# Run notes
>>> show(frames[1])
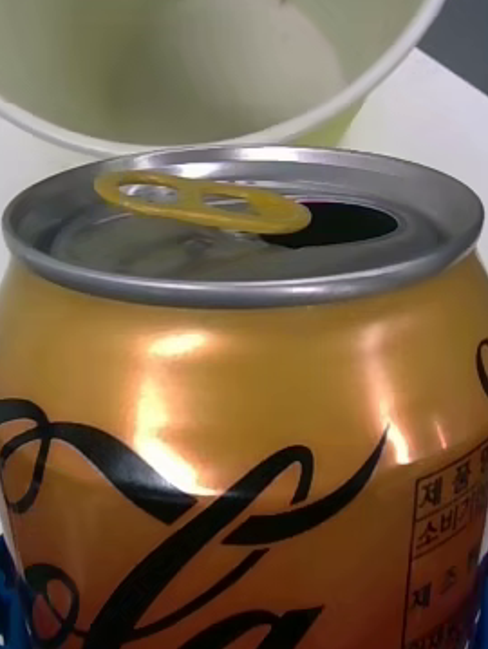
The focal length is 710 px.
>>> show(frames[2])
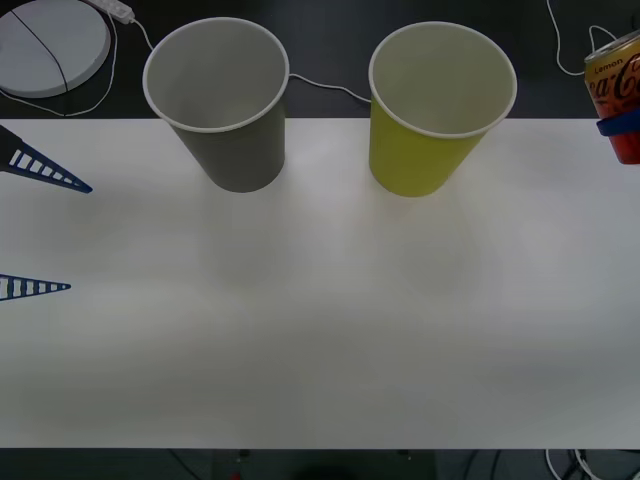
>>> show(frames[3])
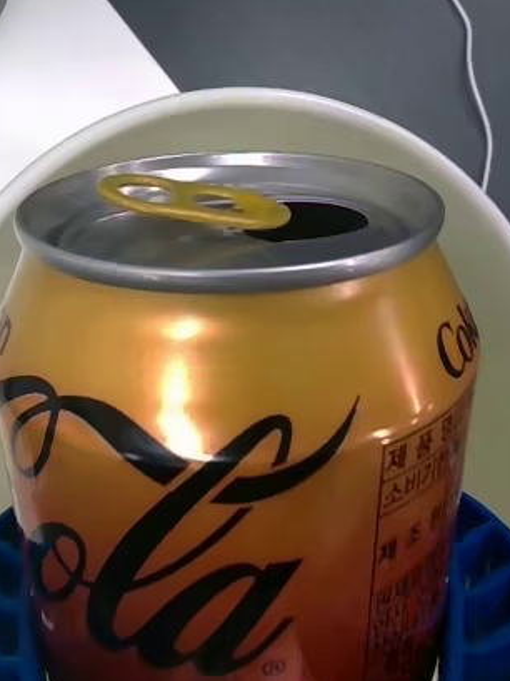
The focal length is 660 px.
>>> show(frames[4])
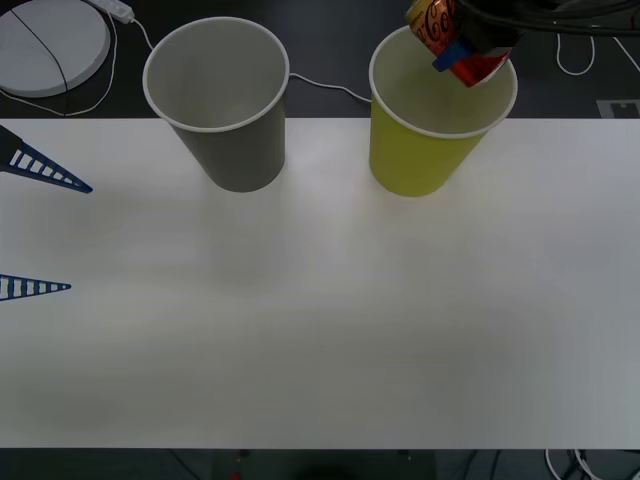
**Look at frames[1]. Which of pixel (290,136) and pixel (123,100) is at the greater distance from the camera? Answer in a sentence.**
My answer is pixel (123,100).

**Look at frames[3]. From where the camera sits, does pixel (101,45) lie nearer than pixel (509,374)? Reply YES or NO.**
NO

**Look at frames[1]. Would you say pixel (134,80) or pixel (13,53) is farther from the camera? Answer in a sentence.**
Pixel (134,80) lies farther out.

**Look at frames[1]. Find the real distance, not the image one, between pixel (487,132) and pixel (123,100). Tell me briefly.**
Looks like 0.234 metres.

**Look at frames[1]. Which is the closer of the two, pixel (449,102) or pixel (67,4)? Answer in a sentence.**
The closer one is pixel (67,4).

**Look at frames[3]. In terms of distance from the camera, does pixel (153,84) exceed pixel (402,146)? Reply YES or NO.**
YES

